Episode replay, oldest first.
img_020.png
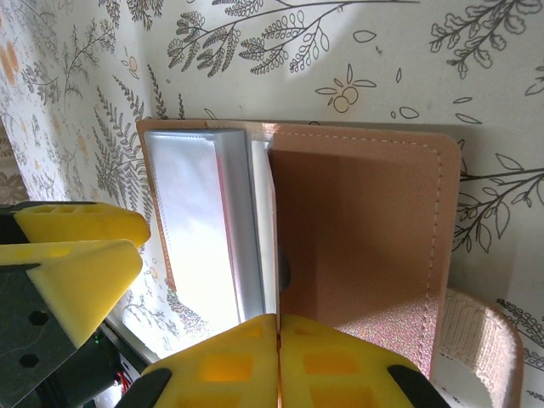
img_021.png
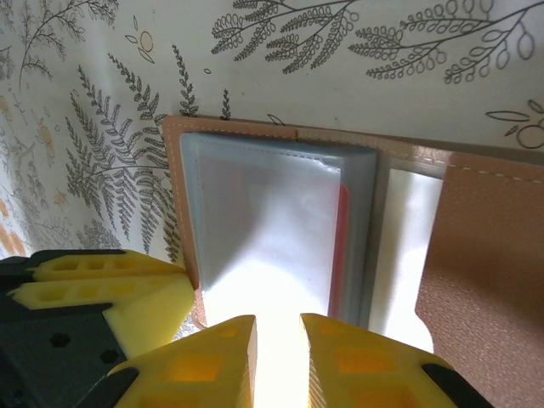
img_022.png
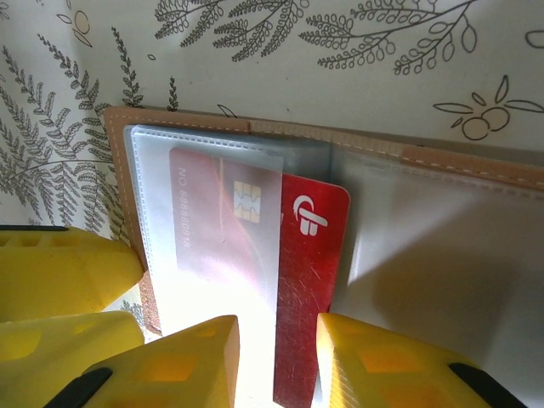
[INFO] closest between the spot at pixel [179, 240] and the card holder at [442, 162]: The card holder at [442, 162]
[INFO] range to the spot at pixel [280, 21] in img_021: 9.3 centimeters
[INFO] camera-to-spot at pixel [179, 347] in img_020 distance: 25.8 centimeters
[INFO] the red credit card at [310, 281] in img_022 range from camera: 8.9 centimeters
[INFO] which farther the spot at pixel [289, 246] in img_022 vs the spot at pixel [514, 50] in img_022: The spot at pixel [289, 246] in img_022
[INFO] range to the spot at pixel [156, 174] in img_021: 15.2 centimeters
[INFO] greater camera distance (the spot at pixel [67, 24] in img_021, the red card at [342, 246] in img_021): The spot at pixel [67, 24] in img_021
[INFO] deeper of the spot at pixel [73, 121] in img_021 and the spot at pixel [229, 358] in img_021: The spot at pixel [73, 121] in img_021
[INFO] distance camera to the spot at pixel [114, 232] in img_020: 17.5 centimeters
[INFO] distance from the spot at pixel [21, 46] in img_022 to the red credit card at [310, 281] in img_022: 15.1 centimeters
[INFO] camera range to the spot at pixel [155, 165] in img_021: 15.1 centimeters
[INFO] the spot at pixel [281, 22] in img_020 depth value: 10.3 centimeters
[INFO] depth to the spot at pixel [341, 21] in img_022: 7.6 centimeters
